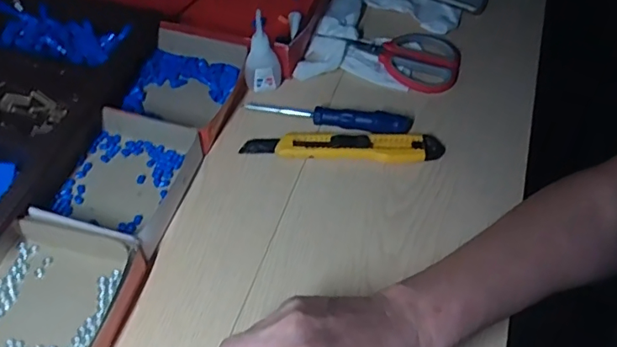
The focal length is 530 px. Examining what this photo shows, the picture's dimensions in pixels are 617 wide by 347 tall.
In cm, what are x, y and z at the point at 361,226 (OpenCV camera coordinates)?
(4.4, 4.5, 43.8)

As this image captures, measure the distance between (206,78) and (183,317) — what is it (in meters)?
0.25

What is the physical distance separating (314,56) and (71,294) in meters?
0.32

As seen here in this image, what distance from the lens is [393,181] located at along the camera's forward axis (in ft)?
1.53

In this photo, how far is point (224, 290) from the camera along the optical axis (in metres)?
0.41

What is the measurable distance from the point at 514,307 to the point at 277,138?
24.9 centimetres

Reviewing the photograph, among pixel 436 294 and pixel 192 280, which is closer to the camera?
pixel 436 294

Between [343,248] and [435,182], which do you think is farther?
[435,182]

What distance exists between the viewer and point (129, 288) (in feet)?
1.28

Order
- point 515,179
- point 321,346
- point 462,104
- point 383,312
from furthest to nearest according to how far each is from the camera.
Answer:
1. point 462,104
2. point 515,179
3. point 383,312
4. point 321,346

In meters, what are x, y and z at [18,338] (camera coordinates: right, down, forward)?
(-0.212, 0.120, 0.383)

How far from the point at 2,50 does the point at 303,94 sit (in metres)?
0.31

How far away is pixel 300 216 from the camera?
43.4 centimetres

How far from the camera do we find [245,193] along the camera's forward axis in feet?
1.52

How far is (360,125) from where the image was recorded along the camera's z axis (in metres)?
0.49

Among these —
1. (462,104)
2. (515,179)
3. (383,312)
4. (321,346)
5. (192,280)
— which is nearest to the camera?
(321,346)

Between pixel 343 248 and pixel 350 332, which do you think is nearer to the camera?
pixel 350 332

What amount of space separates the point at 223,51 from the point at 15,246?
0.27 m

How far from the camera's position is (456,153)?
48.7 centimetres

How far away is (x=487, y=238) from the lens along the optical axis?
378 mm

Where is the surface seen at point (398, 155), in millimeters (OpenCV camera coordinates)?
(81, -16, 475)

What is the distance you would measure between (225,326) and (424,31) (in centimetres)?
38.7

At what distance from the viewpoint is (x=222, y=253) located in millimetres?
431
